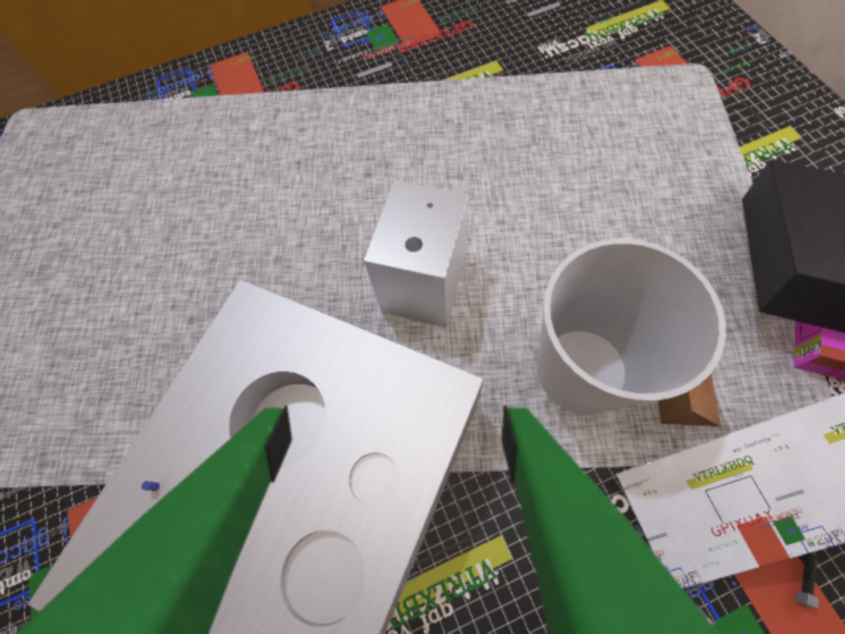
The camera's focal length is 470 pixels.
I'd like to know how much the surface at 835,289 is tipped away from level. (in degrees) About 73 degrees
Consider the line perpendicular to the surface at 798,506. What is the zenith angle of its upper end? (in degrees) About 20 degrees
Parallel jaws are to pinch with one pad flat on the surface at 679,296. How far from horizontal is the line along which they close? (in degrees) About 8 degrees
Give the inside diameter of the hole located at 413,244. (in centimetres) About 1.1 cm
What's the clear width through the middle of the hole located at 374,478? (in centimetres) About 2.6 cm
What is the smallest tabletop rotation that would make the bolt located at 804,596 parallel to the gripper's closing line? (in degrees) About 68 degrees
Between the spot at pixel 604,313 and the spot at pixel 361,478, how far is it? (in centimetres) About 18.4 cm
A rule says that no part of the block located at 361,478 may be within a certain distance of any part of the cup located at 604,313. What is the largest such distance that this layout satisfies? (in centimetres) About 3.7 cm
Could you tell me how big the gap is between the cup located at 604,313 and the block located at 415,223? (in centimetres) About 5.8 cm
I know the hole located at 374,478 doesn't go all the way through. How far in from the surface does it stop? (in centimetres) About 0.4 cm
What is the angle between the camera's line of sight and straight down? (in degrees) About 23 degrees
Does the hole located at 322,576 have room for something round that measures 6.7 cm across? No
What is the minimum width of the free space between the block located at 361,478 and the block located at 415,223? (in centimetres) About 3.6 cm
